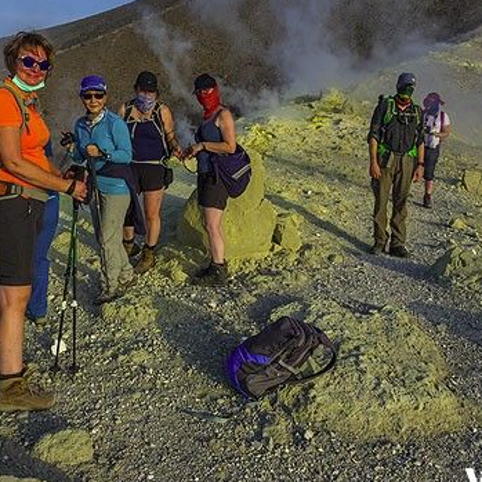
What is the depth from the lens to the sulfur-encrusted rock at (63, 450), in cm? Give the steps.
Opposite edges: (32, 449), (94, 449)
Physical span parallel to the image plane ≈ 30.5 cm
Span in the image = 94 − 32 = 62 px
Focal length ≈ 700 px
Depth = focal length × physical span / span in the image = 700 × 30.5 / 62 = 344.4 cm
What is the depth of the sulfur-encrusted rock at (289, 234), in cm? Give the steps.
Opposite edges: (287, 212), (287, 252)
Physical span parallel to the image plane ≈ 35.2 cm
Span in the image = 252 − 212 = 40 px
Depth = focal length × physical span / span in the image = 700 × 35.2 / 40 = 616.0 cm
